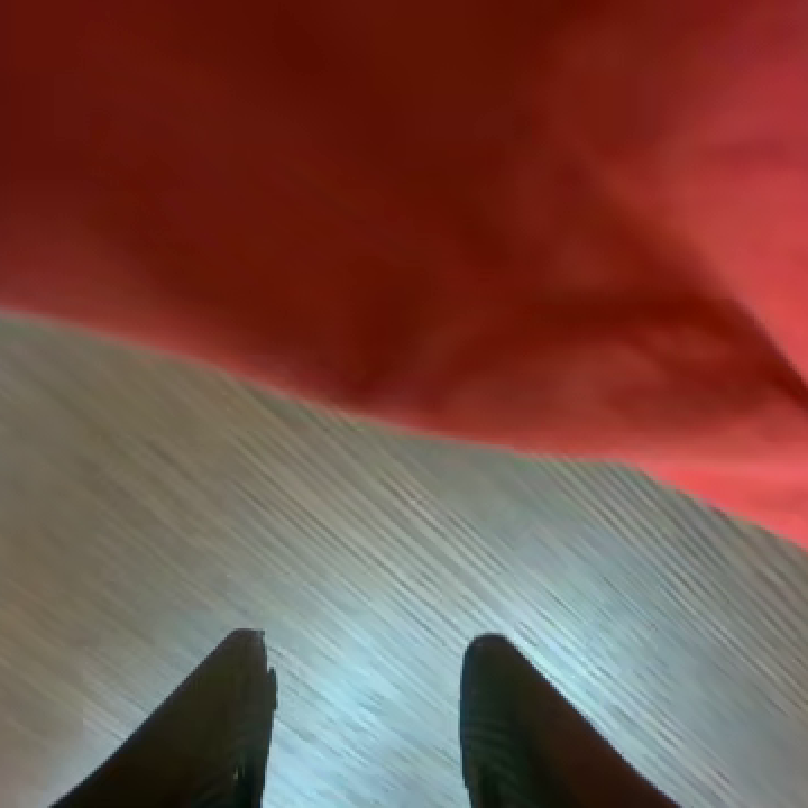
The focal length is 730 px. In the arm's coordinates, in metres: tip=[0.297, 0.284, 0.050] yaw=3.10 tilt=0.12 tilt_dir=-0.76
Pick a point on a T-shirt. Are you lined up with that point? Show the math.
T-shirt: at (393, 203)
Going straight down, the gripper lands at: (390, 471)
Offset right in the image: about 0.000 m
Offset up in the image: about 0.054 m
Image right, in the arm's axes = (cos(yaw), sin(yaw)) = (cos(3.10), sin(3.10)) = (-0.999, 0.042)
Image up, in the arm's axes = (-sin(yaw), cos(yaw)) = (-0.042, -0.999)
Move = offset right * image right + offset up * image up = 0.000 * (-0.999, 0.042) + 0.054 * (-0.042, -0.999) = (-0.002, -0.054) m
New position = tip + move = (0.297, 0.284) + (-0.002, -0.054) = (0.295, 0.230) m
Length of the move = sqrt((-0.002)^2 + (-0.054)^2) = 0.054 m
Lined up (within 0.02 m)? 0.054 >= 0.02, so no
